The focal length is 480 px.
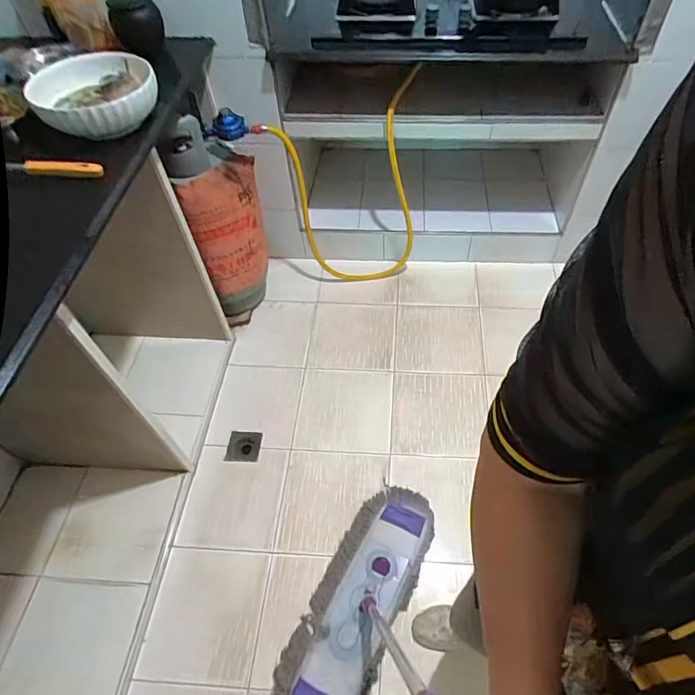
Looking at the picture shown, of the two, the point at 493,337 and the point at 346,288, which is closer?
the point at 493,337

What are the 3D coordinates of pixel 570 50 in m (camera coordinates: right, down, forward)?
(0.559, -0.739, 1.194)

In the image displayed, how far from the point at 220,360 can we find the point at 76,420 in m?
0.486

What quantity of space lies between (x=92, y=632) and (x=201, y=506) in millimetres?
362

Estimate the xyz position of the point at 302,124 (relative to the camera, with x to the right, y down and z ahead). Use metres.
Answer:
(-0.138, -0.687, 1.517)

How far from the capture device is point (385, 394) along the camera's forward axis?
1.519m

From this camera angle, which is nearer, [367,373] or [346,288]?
[367,373]

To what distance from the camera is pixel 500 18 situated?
1.304 meters

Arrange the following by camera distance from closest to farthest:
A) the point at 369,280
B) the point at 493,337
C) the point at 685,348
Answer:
the point at 685,348
the point at 493,337
the point at 369,280

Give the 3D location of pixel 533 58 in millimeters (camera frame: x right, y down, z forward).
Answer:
(475, -732, 1219)

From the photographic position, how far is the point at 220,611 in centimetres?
115.6

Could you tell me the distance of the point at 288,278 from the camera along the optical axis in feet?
5.946

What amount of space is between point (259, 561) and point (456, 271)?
118.6 cm

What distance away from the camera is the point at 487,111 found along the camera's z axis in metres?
1.369

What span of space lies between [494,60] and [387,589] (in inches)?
53.78

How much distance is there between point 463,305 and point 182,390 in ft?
3.184

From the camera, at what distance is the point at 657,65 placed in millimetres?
1209

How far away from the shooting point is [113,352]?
70.36 inches

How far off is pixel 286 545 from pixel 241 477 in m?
0.244

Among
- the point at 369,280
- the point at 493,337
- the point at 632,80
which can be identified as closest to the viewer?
the point at 632,80

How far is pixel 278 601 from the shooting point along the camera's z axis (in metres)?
1.165

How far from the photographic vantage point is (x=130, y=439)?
127.0 cm

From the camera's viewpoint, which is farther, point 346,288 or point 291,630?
point 346,288
